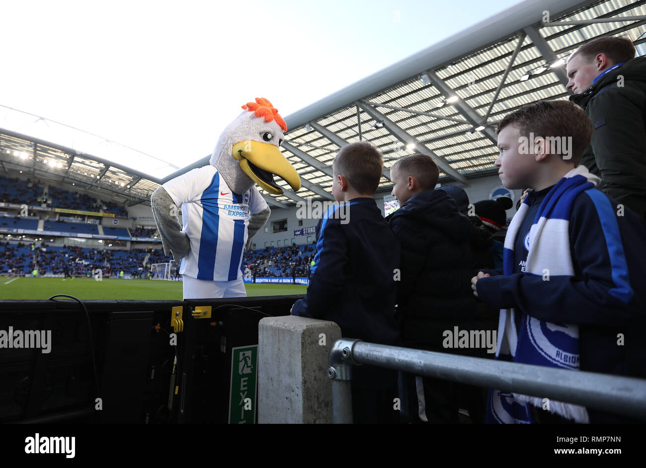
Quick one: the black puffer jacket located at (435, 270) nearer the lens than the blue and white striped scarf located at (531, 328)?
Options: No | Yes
No

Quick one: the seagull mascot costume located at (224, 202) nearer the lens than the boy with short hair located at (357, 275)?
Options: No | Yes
No

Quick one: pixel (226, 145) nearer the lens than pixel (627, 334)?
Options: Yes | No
No

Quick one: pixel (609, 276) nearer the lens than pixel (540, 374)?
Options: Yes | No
No

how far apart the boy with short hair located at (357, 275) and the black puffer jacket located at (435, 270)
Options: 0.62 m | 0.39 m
0.39 m

